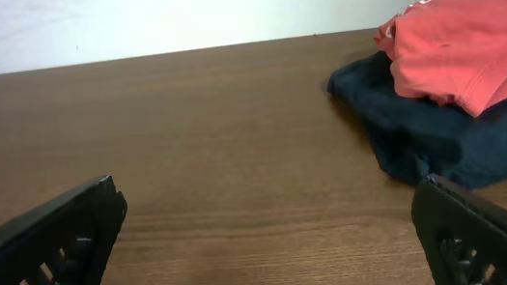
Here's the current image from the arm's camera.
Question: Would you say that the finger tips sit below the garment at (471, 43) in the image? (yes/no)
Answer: Yes.

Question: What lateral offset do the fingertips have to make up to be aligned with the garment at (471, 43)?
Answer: Right: 19 centimeters.

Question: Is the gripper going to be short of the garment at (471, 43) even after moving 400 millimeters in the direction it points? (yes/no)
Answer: No.

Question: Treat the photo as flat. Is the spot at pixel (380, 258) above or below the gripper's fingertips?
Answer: Below.

